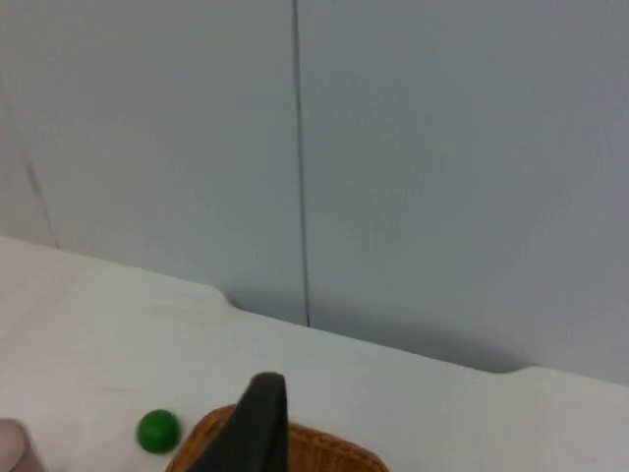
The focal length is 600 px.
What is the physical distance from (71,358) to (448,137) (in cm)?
52.9

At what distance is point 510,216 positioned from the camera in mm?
602

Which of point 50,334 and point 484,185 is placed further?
point 50,334

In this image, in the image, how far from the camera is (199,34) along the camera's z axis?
61.4 cm

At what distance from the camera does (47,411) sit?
69.3 centimetres

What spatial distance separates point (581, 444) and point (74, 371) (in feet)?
1.92

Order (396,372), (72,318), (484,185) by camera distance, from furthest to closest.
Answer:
1. (72,318)
2. (396,372)
3. (484,185)

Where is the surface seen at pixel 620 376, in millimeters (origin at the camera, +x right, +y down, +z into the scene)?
(344, 138, 677)

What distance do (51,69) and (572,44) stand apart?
0.57m

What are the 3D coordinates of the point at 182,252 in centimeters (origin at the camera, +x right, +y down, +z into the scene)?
(-18.3, -0.1, 83.7)

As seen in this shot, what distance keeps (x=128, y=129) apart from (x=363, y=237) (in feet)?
1.03

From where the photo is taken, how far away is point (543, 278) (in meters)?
0.63

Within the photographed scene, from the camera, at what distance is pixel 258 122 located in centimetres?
65.1

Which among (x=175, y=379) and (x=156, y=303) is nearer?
(x=175, y=379)

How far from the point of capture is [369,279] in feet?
2.40

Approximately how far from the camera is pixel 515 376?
707mm

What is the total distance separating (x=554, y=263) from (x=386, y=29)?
288 millimetres

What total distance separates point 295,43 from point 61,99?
33.7 cm

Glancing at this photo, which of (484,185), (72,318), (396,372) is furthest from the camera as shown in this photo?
(72,318)

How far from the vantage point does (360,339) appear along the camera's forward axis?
0.81 metres

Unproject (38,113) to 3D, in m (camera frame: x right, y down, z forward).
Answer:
(-0.352, -0.179, 0.775)

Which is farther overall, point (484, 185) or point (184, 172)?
point (184, 172)

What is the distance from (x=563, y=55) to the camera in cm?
49.2
